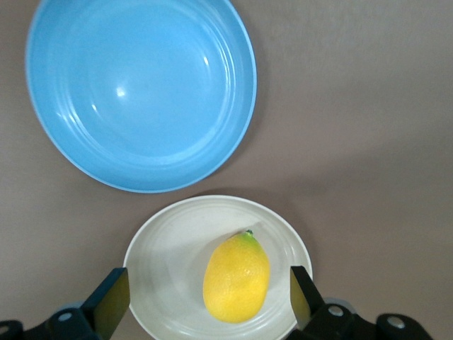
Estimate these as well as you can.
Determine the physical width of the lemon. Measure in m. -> 0.060
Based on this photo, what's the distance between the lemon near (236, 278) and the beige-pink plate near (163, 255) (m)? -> 0.094
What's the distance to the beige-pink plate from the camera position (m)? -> 0.297
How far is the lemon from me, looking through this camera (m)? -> 0.244
